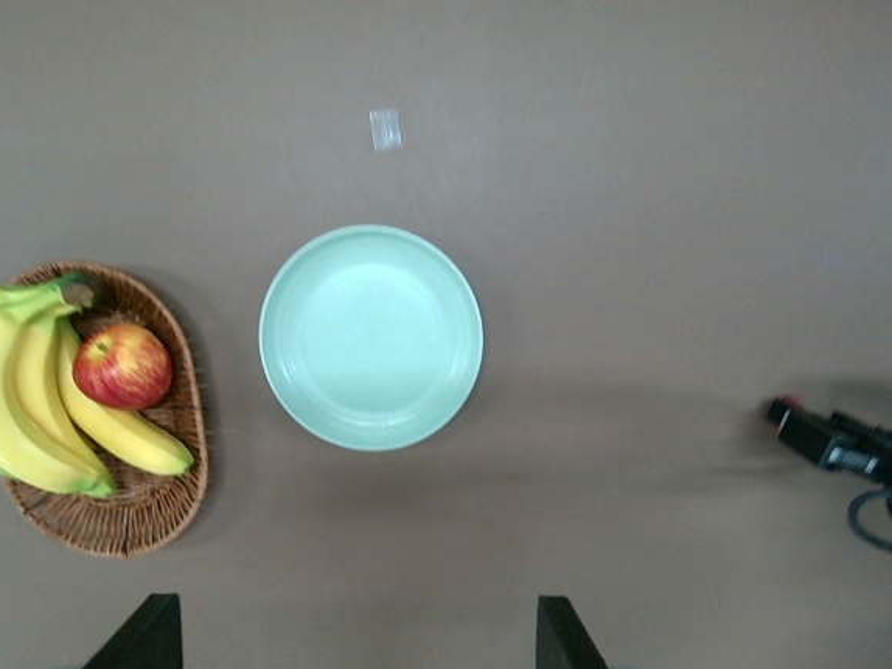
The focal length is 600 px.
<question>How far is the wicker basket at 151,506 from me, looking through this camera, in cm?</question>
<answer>58.9 centimeters</answer>
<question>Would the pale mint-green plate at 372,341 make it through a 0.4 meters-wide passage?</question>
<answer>yes</answer>
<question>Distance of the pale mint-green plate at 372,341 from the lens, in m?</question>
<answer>0.550 meters</answer>
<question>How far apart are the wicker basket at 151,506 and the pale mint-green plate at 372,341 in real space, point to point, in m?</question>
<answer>0.273 meters</answer>
